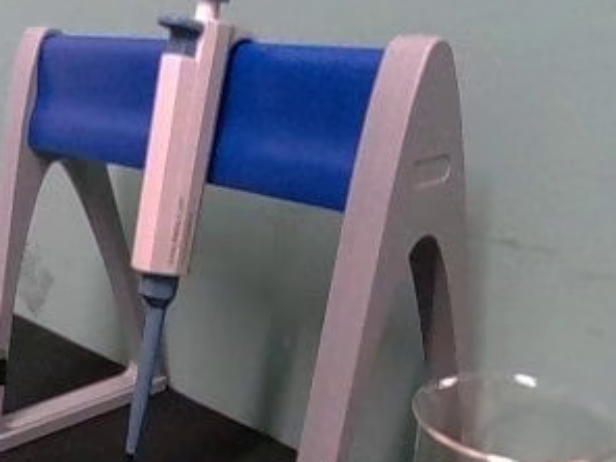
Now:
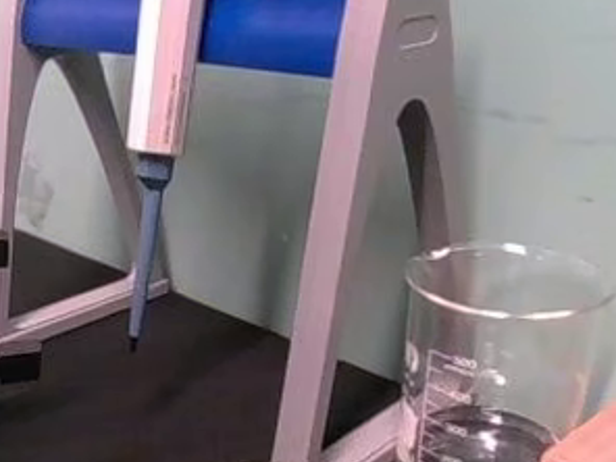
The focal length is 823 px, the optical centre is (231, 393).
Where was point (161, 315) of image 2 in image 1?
[159, 416]
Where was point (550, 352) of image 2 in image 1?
out of view
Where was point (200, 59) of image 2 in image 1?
[209, 181]
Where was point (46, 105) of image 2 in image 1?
[50, 200]
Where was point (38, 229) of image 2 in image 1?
[36, 316]
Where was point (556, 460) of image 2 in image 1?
out of view
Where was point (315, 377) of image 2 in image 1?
out of view
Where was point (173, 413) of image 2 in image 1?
out of view
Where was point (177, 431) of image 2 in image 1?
out of view
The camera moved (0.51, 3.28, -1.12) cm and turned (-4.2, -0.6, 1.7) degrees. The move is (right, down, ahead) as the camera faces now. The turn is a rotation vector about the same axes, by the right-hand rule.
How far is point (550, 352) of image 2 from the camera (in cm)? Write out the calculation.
In image 1: out of view, so can't triangulate
Depth ~ 35.2 cm
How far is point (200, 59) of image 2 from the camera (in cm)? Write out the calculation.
In image 1: (209, 181)
Lens distortion: small
With the camera's turn undone = (209, 181) rotated by (4.2, 0.6, -1.7) degrees = (210, 116)
Shift in y = 116 - 59 = 57 px
Pixels from centre = 116 - 393 = -277 px
Depth = (focal length * move down - pixels from centre * move ahead) / shift = (823 * 3.28 - (-277) * (-1.12)) / 57 = (2699.44 - 310.24) / 57 = 2389.2 / 57 = 41.9 cm
